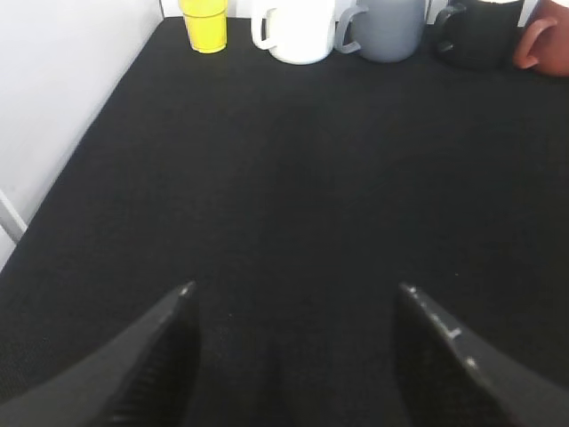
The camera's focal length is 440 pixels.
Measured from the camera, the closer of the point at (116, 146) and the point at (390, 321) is the point at (390, 321).
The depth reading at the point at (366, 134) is 17.9 in.
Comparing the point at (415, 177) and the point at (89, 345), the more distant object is the point at (415, 177).
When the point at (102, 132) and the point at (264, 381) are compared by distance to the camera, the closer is the point at (264, 381).
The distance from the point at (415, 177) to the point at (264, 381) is 9.1 in.
